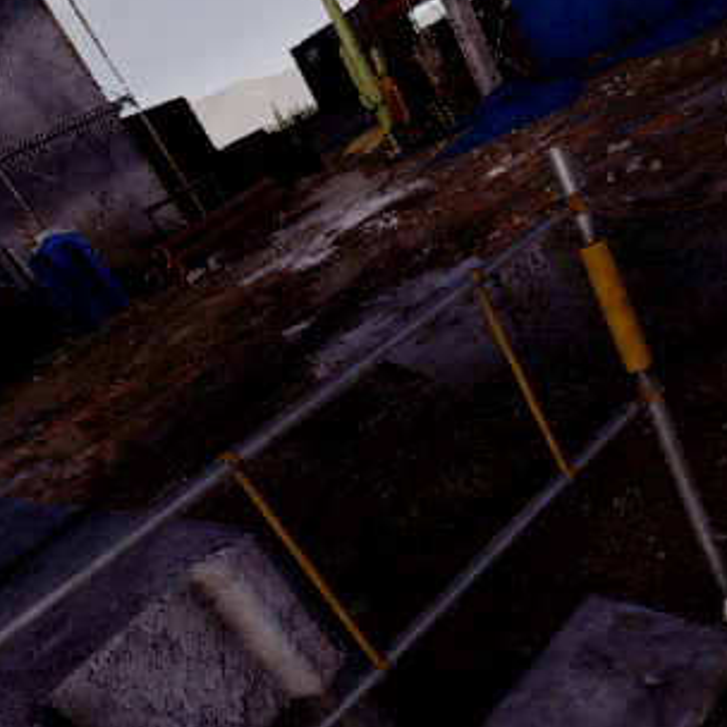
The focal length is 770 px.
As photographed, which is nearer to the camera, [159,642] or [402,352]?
[159,642]

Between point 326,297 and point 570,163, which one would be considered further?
point 326,297

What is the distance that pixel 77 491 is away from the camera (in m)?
8.00

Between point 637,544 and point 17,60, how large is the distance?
2487cm

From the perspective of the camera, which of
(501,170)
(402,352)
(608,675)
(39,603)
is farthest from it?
(501,170)

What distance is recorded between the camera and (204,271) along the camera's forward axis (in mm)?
19961

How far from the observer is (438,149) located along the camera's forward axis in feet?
66.6

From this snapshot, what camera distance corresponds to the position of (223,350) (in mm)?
11037

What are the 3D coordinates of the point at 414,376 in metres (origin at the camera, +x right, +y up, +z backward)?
(0.41, -0.12, -5.83)

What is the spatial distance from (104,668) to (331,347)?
649 centimetres

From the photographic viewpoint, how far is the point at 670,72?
1270cm

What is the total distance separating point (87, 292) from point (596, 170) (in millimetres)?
16590

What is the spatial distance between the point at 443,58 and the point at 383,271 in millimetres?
30213

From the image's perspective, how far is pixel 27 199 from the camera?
23838mm

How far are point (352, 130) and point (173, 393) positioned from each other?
32545mm

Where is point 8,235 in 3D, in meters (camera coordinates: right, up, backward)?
(-9.11, 3.09, -23.54)

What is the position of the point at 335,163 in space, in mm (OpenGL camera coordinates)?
(-754, 7774, -33665)

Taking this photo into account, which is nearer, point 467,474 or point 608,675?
point 608,675

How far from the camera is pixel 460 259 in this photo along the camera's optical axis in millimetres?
8601

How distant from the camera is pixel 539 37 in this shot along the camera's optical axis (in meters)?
22.7

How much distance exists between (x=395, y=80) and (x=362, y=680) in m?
24.3

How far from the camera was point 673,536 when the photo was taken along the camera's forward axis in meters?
2.60

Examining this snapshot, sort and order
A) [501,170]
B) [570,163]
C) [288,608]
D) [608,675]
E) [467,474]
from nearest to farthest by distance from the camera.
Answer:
[288,608], [570,163], [608,675], [467,474], [501,170]
